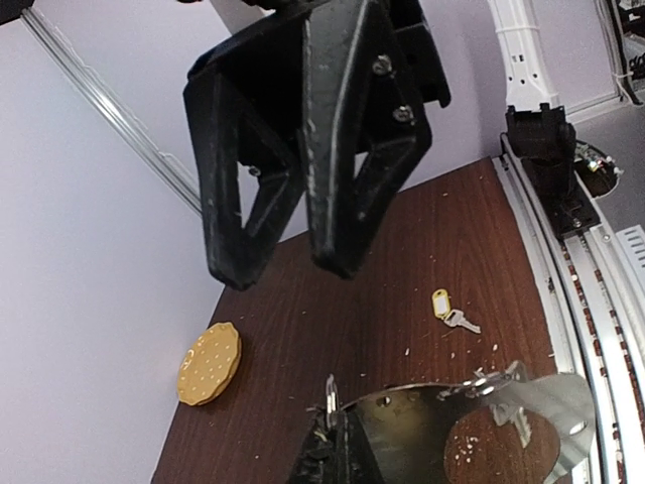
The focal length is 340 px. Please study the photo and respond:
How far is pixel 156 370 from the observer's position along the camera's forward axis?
0.63 metres

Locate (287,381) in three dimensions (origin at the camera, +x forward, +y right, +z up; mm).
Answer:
(505, -70, -204)

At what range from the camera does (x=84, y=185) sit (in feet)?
1.96

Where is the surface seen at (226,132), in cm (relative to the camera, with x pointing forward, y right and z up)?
(10.3, -3.5, 3.9)

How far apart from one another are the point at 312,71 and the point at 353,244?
0.05 metres

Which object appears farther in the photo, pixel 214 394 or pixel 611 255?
pixel 214 394

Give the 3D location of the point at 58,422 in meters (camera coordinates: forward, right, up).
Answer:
(0.415, -0.489, -0.306)

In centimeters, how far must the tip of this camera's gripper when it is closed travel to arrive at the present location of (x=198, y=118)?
10.9

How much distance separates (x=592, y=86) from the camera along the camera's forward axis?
467 mm

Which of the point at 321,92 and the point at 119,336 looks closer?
the point at 321,92

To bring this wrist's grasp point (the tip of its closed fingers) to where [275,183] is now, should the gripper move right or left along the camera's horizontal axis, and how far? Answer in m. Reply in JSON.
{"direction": "left", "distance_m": 0.024}

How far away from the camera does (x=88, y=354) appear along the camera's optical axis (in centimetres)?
51.4

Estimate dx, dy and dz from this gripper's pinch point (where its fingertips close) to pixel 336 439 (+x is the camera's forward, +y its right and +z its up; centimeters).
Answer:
(-1.8, 0.0, 0.6)

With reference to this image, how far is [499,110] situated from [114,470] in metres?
0.99

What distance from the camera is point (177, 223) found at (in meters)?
0.80

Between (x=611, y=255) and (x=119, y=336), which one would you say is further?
(x=119, y=336)

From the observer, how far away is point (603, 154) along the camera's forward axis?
0.40m

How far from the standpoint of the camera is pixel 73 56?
22.38 inches

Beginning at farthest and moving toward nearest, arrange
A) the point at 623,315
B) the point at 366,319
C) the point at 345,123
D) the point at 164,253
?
the point at 164,253, the point at 366,319, the point at 623,315, the point at 345,123

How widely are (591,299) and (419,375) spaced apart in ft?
0.74

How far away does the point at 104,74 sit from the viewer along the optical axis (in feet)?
2.01

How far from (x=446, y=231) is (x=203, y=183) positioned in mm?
484

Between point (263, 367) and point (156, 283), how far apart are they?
0.34 metres

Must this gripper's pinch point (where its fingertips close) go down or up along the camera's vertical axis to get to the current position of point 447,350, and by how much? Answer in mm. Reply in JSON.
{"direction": "down", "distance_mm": 68}

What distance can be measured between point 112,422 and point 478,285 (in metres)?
0.69

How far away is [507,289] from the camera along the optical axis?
39.0cm

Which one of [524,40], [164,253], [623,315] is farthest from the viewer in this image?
[164,253]
